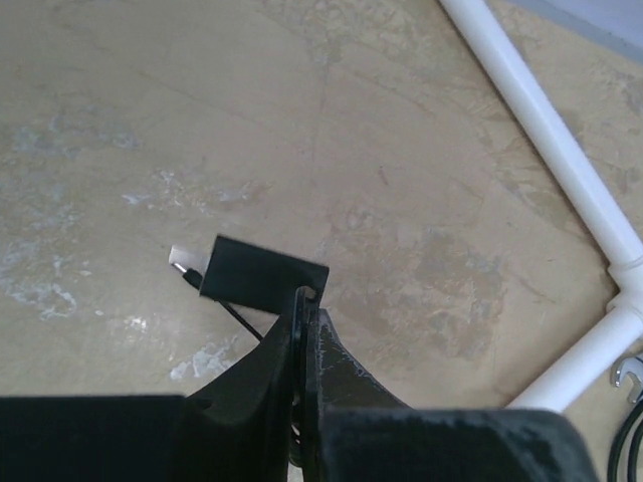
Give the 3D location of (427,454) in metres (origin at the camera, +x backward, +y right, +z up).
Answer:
(-0.031, 0.008, -0.016)

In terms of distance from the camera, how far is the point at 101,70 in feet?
0.900

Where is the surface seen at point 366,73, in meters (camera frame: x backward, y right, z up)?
(-0.316, 0.033, 0.122)

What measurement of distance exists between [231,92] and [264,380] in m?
0.244

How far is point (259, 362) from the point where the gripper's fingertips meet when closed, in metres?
0.050

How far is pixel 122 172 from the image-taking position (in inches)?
10.51

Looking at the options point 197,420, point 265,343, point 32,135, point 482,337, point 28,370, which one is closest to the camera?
point 197,420

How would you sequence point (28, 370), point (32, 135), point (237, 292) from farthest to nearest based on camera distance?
point (32, 135), point (28, 370), point (237, 292)

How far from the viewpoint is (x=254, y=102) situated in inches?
11.55

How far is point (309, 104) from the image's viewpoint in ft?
0.991

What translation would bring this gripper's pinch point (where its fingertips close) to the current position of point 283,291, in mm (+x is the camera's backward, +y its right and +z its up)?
(-33, -10, 4)

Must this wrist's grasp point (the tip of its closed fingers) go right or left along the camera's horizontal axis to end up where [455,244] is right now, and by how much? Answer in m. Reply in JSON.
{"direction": "right", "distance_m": 0.102}

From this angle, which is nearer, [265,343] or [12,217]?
[265,343]

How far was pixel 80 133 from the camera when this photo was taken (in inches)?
10.46

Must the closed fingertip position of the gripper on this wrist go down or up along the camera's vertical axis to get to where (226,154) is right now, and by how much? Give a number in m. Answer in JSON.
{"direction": "up", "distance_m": 0.082}

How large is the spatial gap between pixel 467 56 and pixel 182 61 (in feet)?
0.707

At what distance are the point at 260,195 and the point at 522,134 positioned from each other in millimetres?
213

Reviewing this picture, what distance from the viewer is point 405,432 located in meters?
0.033

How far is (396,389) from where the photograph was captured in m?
0.283

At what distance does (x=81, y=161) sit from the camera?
26.3 centimetres

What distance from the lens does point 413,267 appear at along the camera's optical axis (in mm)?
299

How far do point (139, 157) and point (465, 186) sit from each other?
8.92 inches

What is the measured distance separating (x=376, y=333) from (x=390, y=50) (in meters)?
0.209

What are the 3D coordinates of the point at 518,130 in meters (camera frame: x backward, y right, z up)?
(-0.338, 0.156, 0.088)

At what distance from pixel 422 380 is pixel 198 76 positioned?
0.252 meters

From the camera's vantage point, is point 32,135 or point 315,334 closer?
point 315,334
